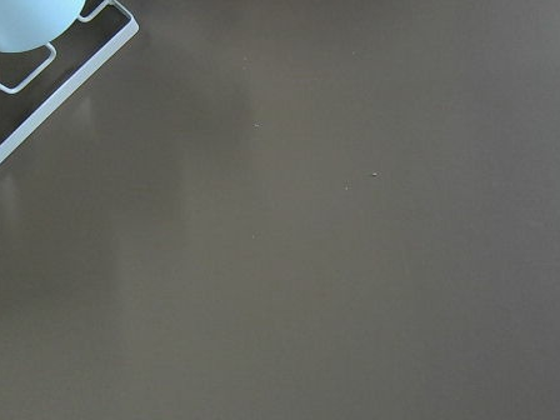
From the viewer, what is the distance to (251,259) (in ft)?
1.300

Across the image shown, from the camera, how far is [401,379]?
0.376 metres

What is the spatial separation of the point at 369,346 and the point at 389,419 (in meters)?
0.046

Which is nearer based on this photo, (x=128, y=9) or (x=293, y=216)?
(x=293, y=216)

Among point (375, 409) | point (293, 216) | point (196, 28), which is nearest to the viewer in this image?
point (375, 409)

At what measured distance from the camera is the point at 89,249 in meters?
0.404

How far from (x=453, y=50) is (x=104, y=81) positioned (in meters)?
0.255

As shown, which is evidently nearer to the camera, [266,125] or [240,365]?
[240,365]

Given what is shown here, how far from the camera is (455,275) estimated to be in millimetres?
386

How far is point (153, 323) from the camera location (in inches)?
15.43

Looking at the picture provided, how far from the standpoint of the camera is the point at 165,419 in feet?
1.247

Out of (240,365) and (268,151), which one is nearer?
(240,365)

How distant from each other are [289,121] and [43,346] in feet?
0.732

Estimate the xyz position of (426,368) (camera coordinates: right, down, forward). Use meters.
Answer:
(0.095, 0.103, 0.376)

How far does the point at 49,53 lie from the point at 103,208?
12.2cm

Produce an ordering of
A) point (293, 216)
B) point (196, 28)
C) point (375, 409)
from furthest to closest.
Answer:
point (196, 28) → point (293, 216) → point (375, 409)

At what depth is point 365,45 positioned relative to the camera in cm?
42.1

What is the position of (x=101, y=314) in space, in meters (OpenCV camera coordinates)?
(-0.118, 0.069, 0.395)

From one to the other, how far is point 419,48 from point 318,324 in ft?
0.693

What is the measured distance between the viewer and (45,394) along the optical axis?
38.8 centimetres

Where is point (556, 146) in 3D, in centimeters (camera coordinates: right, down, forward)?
(19.5, -4.4, 39.8)

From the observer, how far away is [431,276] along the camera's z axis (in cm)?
38.6

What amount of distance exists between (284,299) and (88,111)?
0.194 metres
